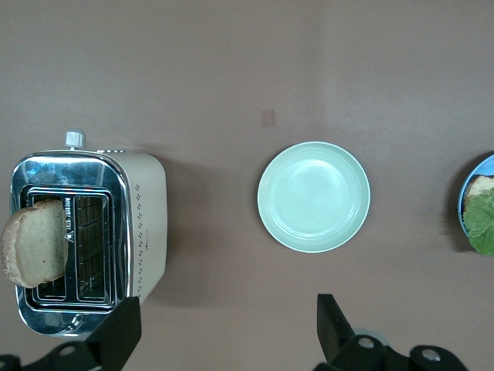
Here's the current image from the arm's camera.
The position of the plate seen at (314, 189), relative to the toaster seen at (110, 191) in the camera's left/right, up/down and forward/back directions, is 0.290 meters right, 0.001 meters up and 0.174 meters forward.
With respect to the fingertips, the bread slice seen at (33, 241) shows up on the left side of the frame.
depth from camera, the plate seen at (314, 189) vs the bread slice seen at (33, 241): farther
